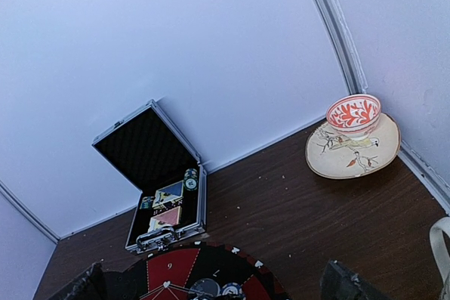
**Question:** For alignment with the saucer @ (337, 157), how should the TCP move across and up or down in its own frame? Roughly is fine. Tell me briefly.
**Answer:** Shift 0.24 m to the right and 0.12 m down.

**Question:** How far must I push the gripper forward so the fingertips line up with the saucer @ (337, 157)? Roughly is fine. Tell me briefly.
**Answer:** Around 0.35 m forward.

